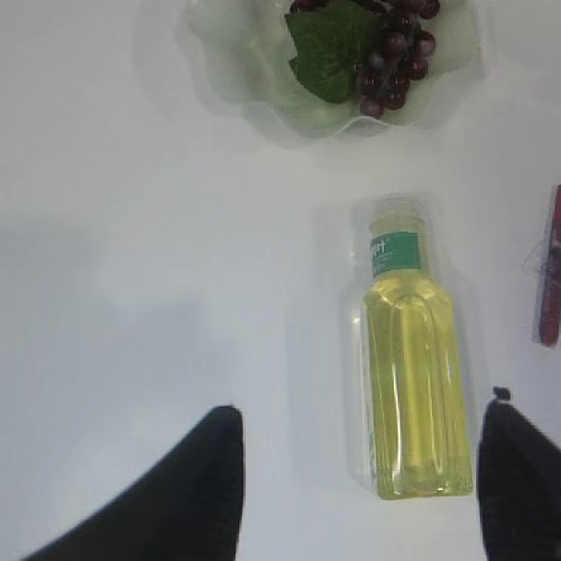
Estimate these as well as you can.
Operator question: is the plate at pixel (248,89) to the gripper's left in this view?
Yep
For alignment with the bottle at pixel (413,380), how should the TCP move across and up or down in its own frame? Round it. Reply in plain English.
Move 4 centimetres right and 13 centimetres down.
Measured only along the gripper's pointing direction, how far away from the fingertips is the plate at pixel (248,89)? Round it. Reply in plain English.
41 centimetres forward.
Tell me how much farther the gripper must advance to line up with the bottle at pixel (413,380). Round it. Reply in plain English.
Roughly 25 centimetres.
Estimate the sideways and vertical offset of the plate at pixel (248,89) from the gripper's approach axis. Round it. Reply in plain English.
Go 8 centimetres left and 4 centimetres up.
